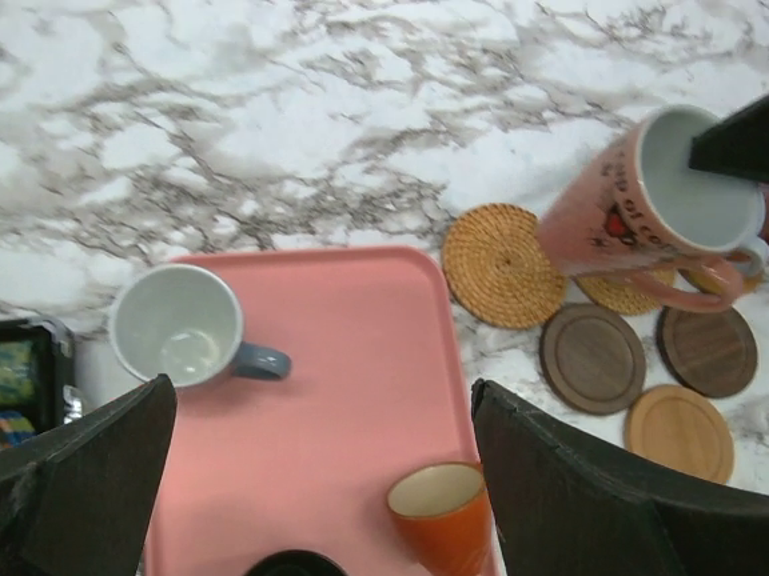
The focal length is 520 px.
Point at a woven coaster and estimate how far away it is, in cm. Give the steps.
Position in the image: (499, 274)
Opposite edges: (471, 209), (530, 327)
Apparent size = √((530 − 471)² + (327 − 209)²) = 132 px
Actual size ≈ 10.7 cm
Depth = focal length × actual size / apparent size = 520 × 10.7 / 132 = 42.2 cm
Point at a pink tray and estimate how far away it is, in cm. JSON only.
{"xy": [281, 466], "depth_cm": 35.0}
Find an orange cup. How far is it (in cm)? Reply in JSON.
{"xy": [438, 506], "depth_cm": 31.8}
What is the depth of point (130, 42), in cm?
42.7
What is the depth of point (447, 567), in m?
0.306
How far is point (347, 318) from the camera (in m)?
0.386
